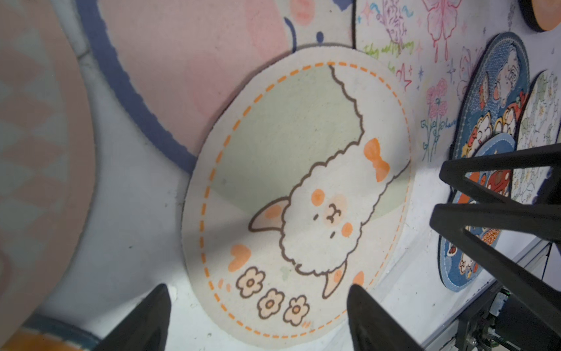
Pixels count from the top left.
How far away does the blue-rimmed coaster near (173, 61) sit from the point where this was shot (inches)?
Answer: Around 3.3 in.
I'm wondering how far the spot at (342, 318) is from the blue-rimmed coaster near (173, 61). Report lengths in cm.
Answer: Roughly 19.5 cm in a straight line.
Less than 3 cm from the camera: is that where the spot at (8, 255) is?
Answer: no
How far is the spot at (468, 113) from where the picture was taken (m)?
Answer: Its depth is about 0.217 m.
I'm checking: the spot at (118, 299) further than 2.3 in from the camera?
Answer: yes
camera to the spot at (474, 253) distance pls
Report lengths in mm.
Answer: 142 mm, roughly.
